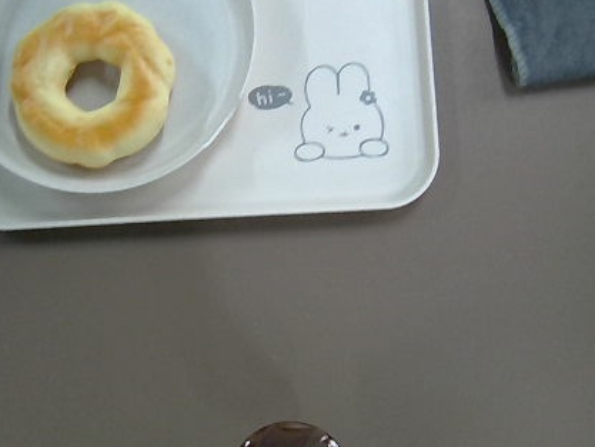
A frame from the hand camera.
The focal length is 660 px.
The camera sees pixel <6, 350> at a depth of 40.7cm.
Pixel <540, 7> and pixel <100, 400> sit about 37.4cm from each other.
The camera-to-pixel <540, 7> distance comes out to 43.7cm.
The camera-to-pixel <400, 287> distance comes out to 41.6cm.
